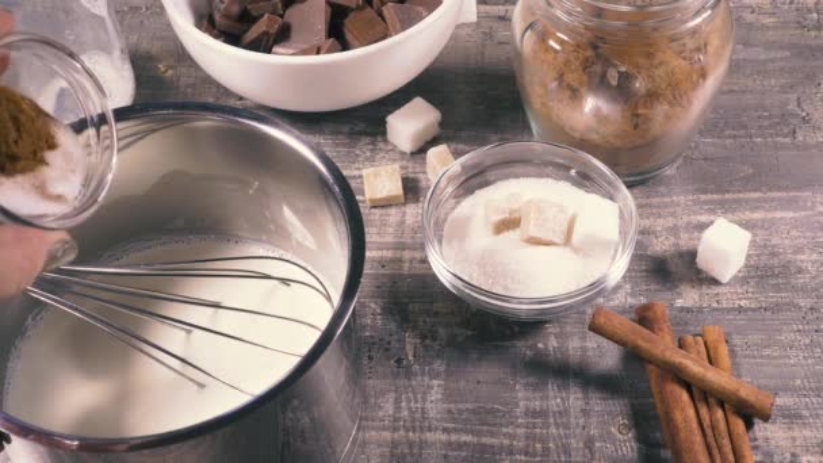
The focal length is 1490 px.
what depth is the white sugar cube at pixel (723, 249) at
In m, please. 0.61 m.
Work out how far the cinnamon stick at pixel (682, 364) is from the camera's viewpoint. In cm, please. 57 cm.
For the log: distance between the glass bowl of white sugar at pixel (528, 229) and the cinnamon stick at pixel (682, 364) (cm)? 8 cm.
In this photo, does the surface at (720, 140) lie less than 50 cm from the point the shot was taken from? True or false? False.
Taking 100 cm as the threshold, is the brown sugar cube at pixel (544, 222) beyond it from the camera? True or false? False.
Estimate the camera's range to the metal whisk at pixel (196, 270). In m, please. 0.60 m.
